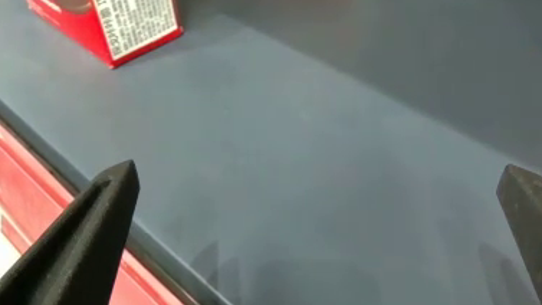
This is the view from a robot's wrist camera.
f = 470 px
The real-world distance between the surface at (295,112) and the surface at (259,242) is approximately 79 mm.
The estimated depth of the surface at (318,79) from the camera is 256 mm.
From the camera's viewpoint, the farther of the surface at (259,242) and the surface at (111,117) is the surface at (111,117).
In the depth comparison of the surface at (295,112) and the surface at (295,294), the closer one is the surface at (295,294).
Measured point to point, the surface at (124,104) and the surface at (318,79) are 101 mm apart.
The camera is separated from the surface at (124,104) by 242 mm.
